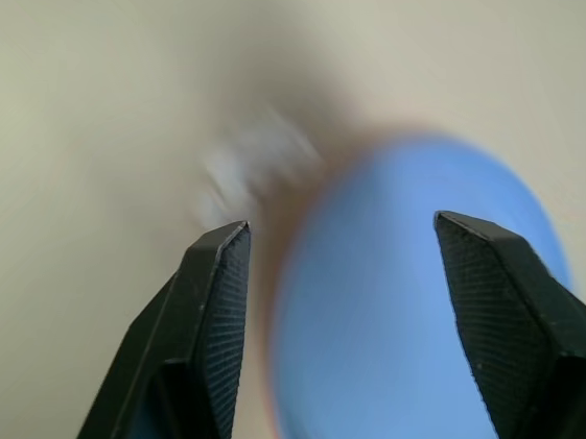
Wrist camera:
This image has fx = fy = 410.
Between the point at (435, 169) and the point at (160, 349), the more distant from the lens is the point at (435, 169).
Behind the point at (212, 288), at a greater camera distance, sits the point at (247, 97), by 4 inches.
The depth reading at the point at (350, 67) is 8 inches.
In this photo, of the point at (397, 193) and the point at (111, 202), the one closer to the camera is the point at (111, 202).
